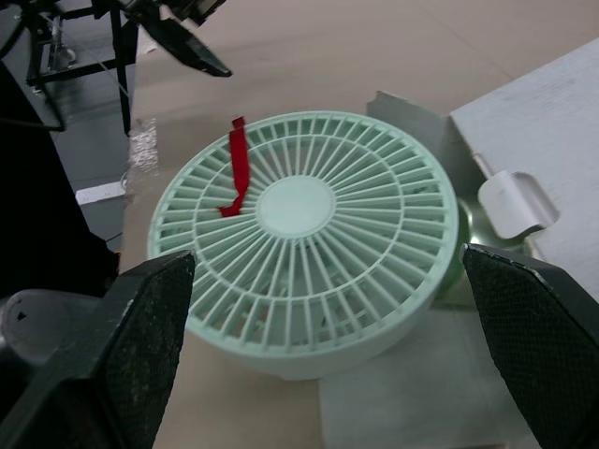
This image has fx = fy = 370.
- From the camera, how far is pixel (536, 104)? Reply in plain English.
- 175 mm from the camera.
- Is pixel (430, 188) farther from the camera than pixel (498, 148), or is it the other way around? Reply in plain English.
- Pixel (498, 148) lies farther out.
- Give me the depth of pixel (546, 315). Reply in plain English.
- Roughly 67 mm from the viewpoint.
- Measure the straight-line distance from pixel (135, 208) to pixel (283, 346). Reply in plain English.
- roughly 209 mm
